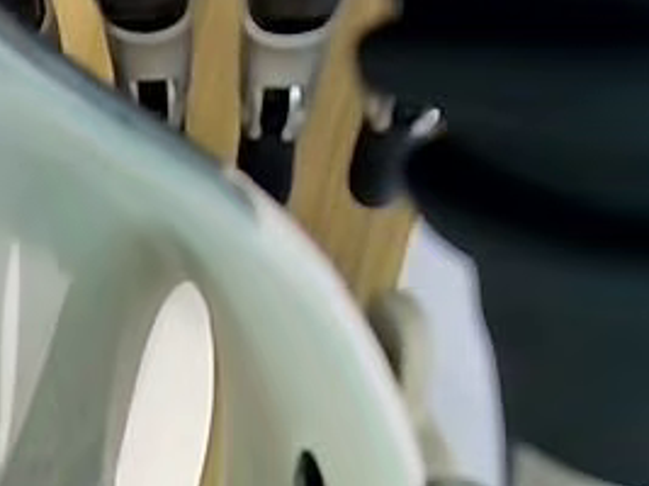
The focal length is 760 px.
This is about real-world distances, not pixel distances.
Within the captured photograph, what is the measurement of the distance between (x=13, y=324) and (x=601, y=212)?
0.361 ft

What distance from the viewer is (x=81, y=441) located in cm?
15.3

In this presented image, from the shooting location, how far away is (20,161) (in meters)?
0.120

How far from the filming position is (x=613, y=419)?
0.070m

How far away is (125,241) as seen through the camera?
0.450ft

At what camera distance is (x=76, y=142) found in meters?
0.115

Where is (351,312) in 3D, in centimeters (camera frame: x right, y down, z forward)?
(0.3, 0.9, 9.1)

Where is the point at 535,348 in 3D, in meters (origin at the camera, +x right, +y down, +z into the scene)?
(0.023, 0.012, 0.083)

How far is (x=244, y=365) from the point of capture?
0.119 m

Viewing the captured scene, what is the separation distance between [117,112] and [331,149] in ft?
0.273

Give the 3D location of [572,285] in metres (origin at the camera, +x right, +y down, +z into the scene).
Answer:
(0.020, 0.004, 0.063)

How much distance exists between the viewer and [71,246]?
0.133 m

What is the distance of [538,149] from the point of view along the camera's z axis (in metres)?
0.060

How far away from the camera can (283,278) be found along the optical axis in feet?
0.286

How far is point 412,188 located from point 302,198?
0.093m
